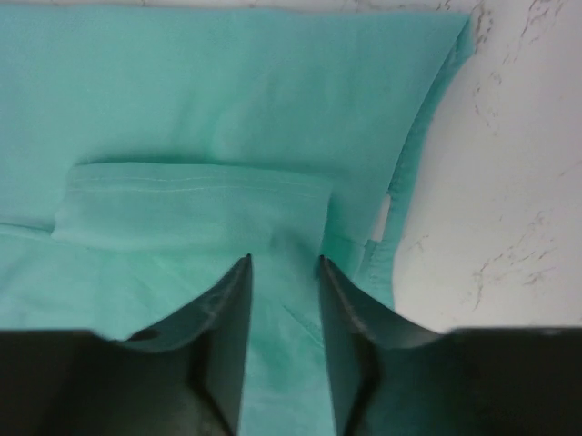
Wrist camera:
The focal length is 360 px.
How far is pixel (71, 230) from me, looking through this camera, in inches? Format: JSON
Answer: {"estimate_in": 7.9}
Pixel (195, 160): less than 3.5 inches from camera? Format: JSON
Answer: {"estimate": false}
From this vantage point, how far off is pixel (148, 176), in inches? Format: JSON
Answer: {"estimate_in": 7.5}
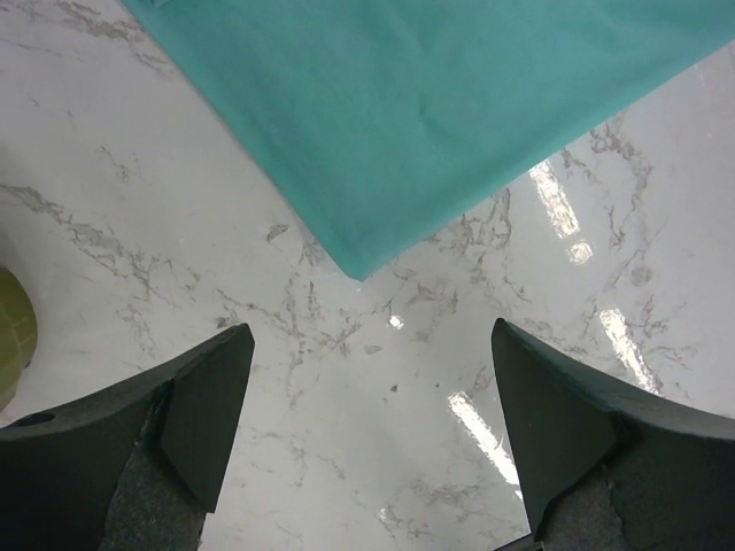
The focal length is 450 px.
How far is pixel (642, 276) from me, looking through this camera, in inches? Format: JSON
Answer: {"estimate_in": 10.5}
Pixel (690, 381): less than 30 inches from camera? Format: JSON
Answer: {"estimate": true}
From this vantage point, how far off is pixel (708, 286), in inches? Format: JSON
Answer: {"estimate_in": 10.7}
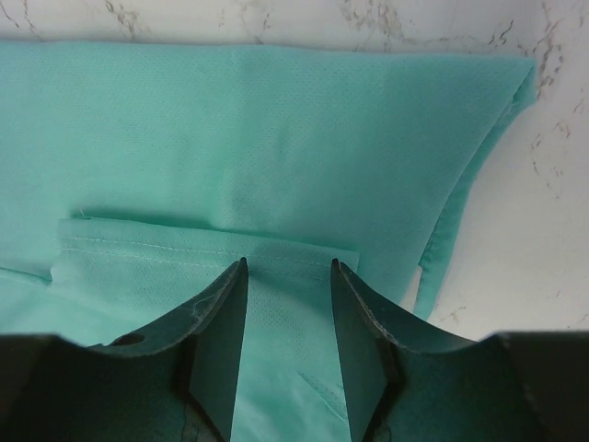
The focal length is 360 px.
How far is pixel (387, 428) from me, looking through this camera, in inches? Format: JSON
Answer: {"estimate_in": 2.7}
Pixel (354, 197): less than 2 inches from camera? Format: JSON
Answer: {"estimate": false}
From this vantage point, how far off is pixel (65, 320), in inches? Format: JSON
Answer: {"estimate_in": 9.2}
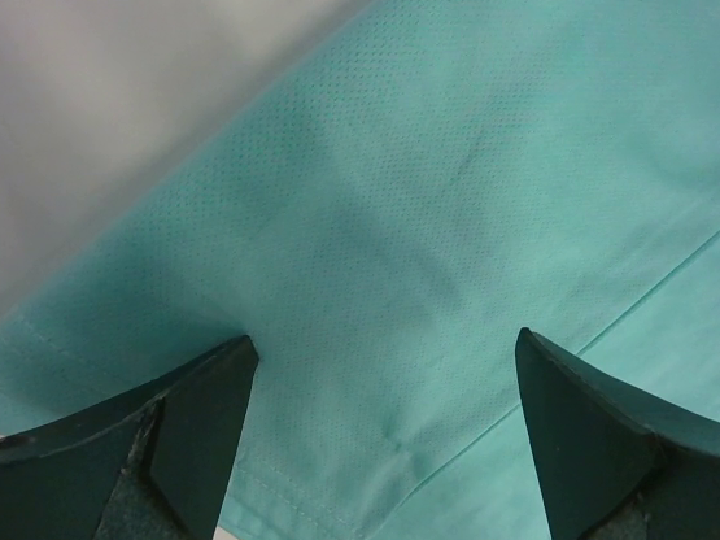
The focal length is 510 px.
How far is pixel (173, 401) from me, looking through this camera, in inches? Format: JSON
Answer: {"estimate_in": 3.8}
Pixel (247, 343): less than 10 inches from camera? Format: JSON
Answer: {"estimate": true}
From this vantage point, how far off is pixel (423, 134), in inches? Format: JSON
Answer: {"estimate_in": 5.6}
